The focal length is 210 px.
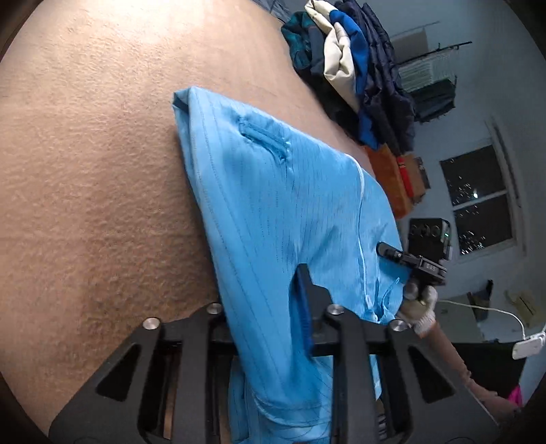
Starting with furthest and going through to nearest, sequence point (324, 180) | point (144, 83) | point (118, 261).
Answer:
point (324, 180) → point (144, 83) → point (118, 261)

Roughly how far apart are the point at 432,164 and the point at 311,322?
12.535ft

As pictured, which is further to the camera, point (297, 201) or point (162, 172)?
point (297, 201)

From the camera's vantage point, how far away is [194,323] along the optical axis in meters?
0.069

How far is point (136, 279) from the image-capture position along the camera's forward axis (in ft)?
0.261

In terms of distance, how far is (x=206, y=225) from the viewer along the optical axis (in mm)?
84

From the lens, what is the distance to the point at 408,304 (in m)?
0.268

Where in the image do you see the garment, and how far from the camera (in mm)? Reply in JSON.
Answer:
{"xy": [273, 191], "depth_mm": 110}

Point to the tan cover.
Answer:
[85, 170]

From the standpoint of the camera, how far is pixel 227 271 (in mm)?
79

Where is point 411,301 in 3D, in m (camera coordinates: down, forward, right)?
(0.136, 0.266, 0.221)

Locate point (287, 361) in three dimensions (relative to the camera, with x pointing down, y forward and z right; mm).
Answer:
(65, 78, 6)

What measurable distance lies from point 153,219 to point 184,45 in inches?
6.34

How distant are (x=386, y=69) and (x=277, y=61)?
7.09 inches

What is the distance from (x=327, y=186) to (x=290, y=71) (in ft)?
0.818

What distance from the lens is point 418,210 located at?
2.953 m

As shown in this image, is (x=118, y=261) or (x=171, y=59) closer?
(x=118, y=261)

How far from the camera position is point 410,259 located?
0.243m

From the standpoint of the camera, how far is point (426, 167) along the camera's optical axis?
9.084ft
